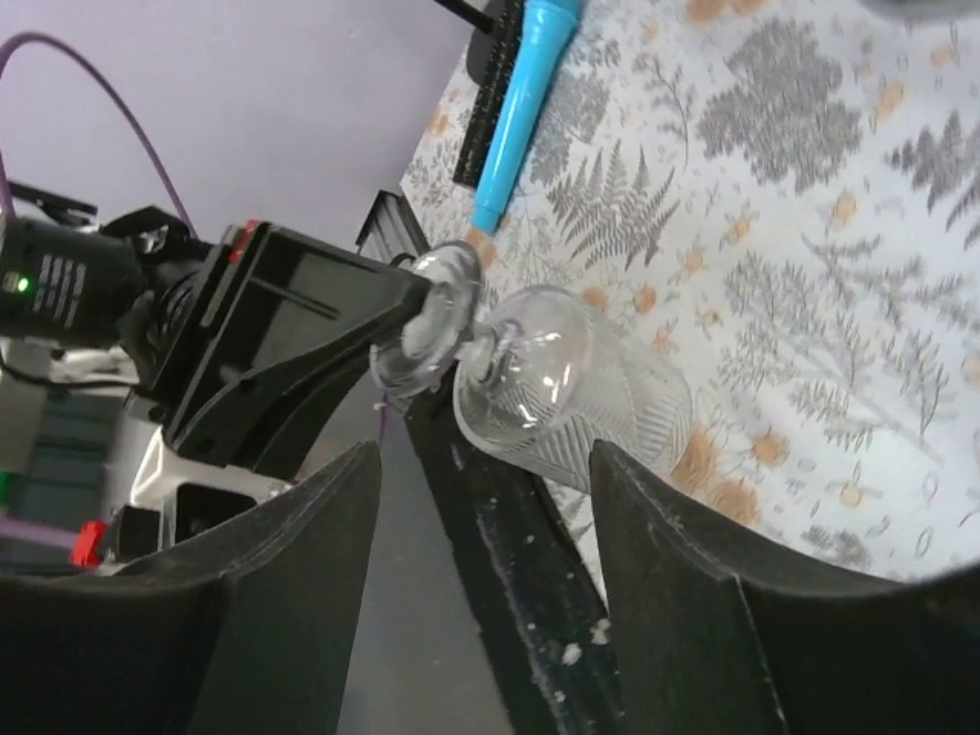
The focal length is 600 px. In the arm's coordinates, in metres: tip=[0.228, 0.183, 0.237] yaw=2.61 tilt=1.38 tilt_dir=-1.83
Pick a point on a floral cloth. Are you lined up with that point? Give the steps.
Floral cloth: at (751, 179)
Spot straight below the gripper: (892, 520)
Offset right in the image ≈ -0.033 m
Offset up in the image ≈ 0.207 m
Image right, in the arm's axes = (cos(yaw), sin(yaw)) = (cos(2.61), sin(2.61)) = (-0.862, 0.507)
Image up, in the arm's axes = (-sin(yaw), cos(yaw)) = (-0.507, -0.862)
Move = offset right × image right + offset up × image up = -0.033 × (-0.862, 0.507) + 0.207 × (-0.507, -0.862) = (-0.077, -0.195) m
Target = tip + move = (0.228, 0.183) + (-0.077, -0.195) = (0.151, -0.012) m
Distance to move = √((-0.077)² + (-0.195)²) = 0.210 m
Lined up (within 0.02 m)? 0.210 ≥ 0.02, so no
